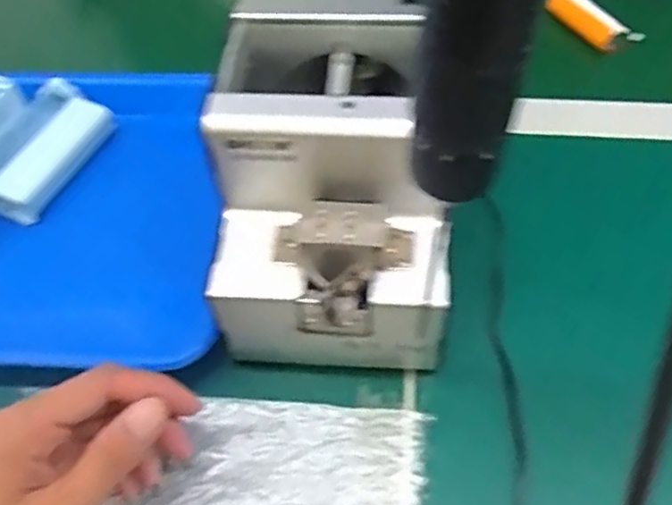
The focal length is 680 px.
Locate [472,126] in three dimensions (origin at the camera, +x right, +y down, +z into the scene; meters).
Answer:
(0.043, -0.040, 0.213)

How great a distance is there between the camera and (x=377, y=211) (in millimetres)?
347

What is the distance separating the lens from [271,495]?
363 millimetres

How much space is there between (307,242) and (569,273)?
0.295 metres

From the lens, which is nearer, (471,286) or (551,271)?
(471,286)

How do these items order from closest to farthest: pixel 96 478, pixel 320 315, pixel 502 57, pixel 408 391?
pixel 502 57, pixel 96 478, pixel 320 315, pixel 408 391

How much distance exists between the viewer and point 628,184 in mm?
531

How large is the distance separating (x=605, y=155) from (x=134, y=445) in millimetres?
403

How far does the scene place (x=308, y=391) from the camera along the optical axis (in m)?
0.402

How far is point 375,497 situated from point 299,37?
0.252 metres

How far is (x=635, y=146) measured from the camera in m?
0.524

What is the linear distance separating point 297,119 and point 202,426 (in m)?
0.182

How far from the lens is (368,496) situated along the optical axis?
36.0 centimetres

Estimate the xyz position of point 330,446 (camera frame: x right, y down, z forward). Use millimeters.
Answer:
(-3, 107, 377)

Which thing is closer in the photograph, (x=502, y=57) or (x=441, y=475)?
(x=502, y=57)

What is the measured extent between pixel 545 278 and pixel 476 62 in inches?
15.18

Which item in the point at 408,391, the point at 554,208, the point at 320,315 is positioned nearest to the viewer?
the point at 320,315

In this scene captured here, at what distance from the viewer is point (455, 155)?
220 mm

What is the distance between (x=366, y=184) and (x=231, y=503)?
18.3cm

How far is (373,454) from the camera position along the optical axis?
372mm

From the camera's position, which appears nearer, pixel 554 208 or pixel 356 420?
pixel 356 420

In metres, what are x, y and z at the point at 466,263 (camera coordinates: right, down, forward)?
(0.082, 0.007, 0.423)

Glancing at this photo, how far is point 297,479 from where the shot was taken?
0.368 meters
